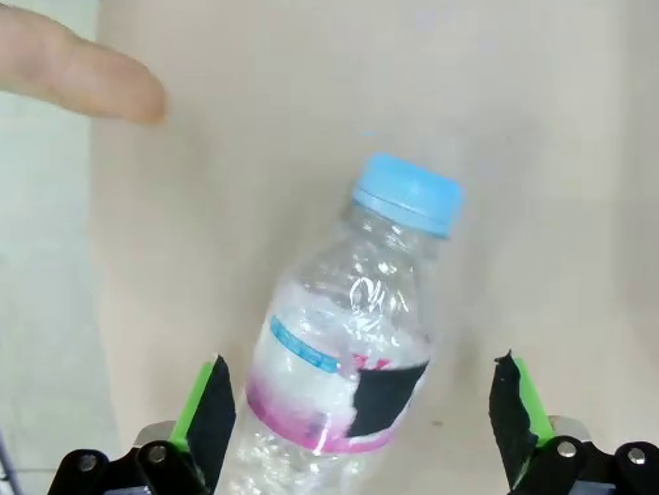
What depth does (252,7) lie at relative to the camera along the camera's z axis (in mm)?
157

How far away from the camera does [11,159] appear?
1042 millimetres

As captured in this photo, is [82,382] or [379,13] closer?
[379,13]

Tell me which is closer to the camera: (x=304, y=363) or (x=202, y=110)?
(x=304, y=363)

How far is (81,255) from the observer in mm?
1082

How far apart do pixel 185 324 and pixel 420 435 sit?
0.352 ft

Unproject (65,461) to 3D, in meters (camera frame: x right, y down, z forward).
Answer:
(-0.060, 0.048, 0.088)

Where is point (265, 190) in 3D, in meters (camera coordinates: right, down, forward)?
(-0.023, -0.021, 0.170)

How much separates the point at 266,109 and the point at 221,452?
0.377 ft

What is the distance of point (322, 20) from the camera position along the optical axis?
0.16 meters

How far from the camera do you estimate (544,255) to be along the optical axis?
0.547ft

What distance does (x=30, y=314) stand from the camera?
1124mm

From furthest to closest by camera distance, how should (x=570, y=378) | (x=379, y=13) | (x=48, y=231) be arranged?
(x=48, y=231) > (x=570, y=378) > (x=379, y=13)

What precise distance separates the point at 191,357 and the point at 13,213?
1.19 m

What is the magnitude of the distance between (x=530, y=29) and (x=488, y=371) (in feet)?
0.44

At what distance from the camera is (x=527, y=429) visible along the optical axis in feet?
0.34

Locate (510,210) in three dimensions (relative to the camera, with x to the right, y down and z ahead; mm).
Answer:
(66, -13, 164)

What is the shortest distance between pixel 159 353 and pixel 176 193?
0.220 ft

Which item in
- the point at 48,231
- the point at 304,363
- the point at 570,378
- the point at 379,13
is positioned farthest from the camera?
the point at 48,231

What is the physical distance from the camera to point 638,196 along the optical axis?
0.521 ft

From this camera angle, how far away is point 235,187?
171 mm

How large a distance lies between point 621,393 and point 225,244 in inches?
7.14

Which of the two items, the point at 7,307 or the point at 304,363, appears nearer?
the point at 304,363
